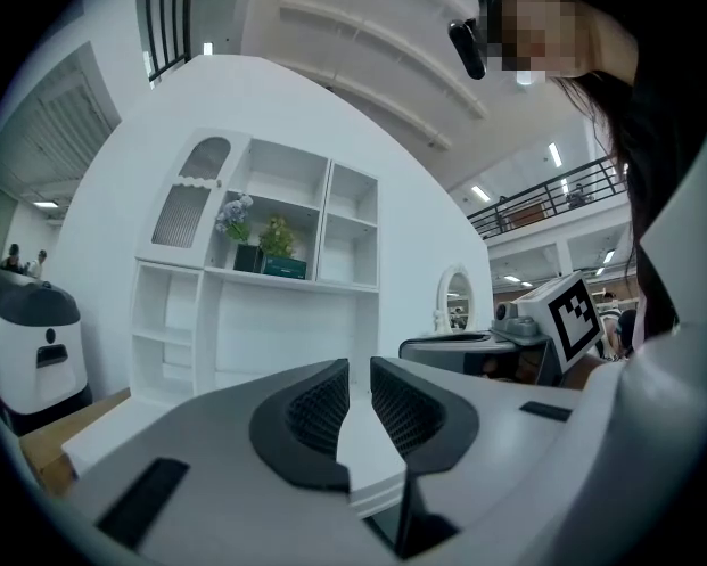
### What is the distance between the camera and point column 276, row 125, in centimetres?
87.4 centimetres

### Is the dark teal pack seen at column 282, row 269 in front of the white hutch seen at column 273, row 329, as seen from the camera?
yep

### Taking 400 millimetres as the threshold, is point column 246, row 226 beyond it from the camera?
yep

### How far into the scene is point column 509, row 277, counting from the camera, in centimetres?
458.5 centimetres

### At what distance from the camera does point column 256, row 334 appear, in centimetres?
72.9 centimetres

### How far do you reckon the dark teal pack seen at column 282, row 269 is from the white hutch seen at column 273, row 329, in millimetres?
335 millimetres

